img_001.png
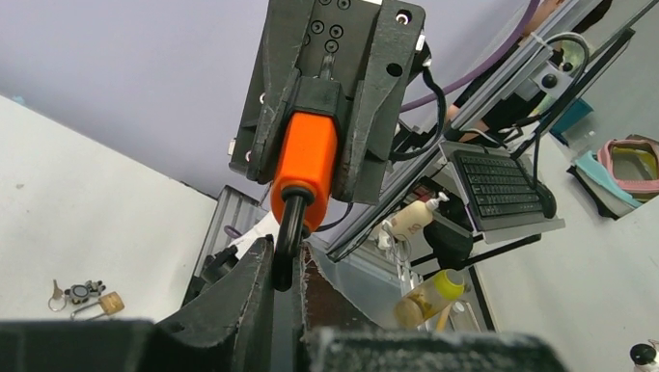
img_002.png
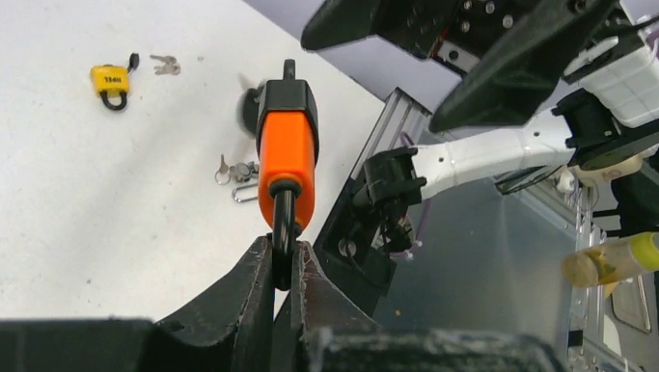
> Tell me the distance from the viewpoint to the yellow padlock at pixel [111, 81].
57.3 cm
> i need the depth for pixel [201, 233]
56.2 cm
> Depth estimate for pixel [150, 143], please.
58.5 cm
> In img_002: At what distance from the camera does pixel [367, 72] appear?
86.7 cm
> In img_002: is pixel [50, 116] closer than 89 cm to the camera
yes
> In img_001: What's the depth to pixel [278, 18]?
19.3 cm
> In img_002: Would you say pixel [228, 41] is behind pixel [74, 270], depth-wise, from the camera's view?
yes
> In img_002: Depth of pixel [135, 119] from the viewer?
59.0 cm
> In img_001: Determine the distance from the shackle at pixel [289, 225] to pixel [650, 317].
242.6 cm
